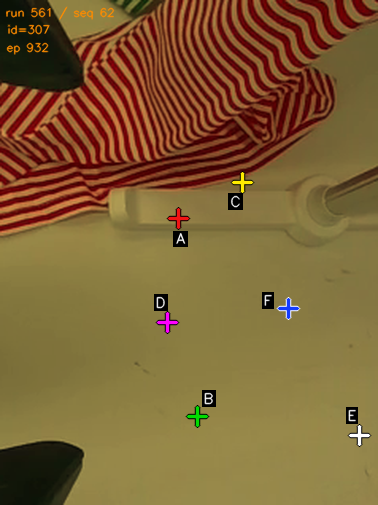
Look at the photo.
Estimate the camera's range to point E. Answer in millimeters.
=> 549 mm
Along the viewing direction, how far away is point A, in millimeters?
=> 496 mm
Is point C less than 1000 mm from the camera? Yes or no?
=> yes
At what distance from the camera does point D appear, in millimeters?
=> 503 mm
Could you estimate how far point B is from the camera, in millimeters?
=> 501 mm
